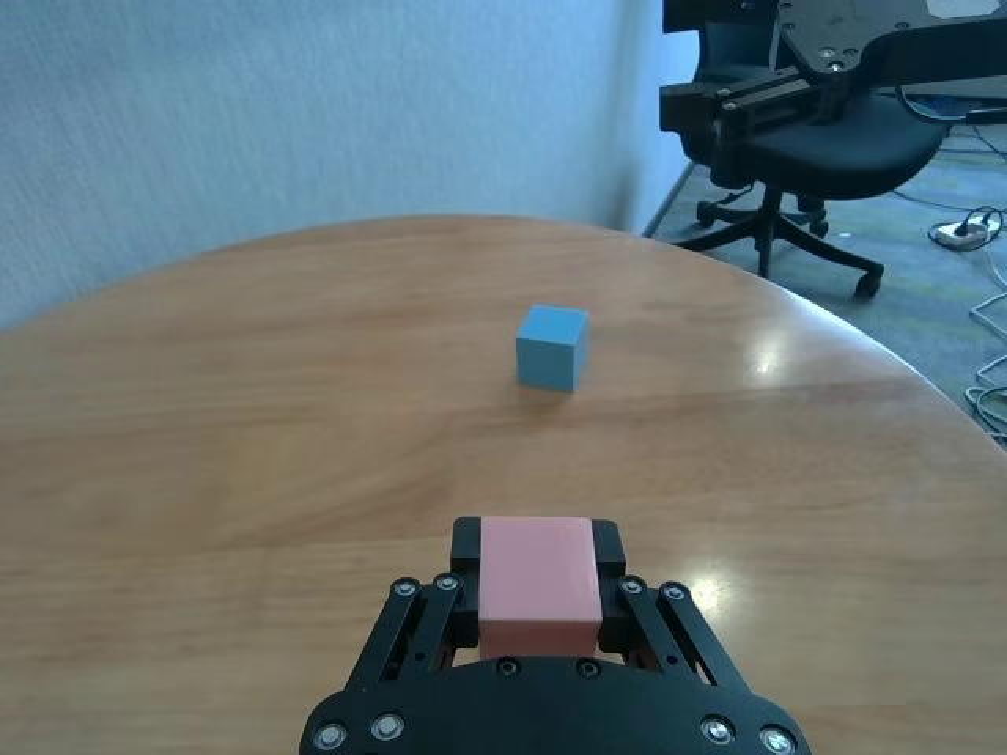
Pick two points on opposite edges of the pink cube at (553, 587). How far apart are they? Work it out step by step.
Actual size ≈ 2.7 cm
Endpoints: (480, 587), (598, 587)
Size in pixels = 598 − 480 = 118 px
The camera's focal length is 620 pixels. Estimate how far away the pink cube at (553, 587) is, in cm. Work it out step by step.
Depth = focal length × actual size ÷ size in pixels = 620 × 2.7 ÷ 118 = 14.2 cm
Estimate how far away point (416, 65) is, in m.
0.726
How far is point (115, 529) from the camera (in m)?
0.266
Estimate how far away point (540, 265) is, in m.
0.415
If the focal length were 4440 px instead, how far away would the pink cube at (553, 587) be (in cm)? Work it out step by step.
Depth = focal length × actual size ÷ size in pixels = 4440 × 2.7 ÷ 118 = 101.6 cm
